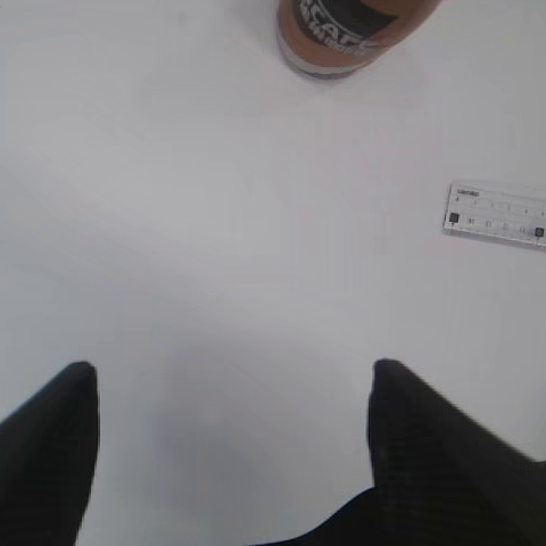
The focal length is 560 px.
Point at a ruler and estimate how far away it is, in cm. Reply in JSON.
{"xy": [480, 213], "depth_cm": 32.0}
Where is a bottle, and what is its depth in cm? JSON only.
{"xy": [331, 39], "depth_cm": 24.3}
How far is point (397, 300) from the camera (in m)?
0.315
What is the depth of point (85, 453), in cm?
10.9
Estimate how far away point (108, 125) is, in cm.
28.7
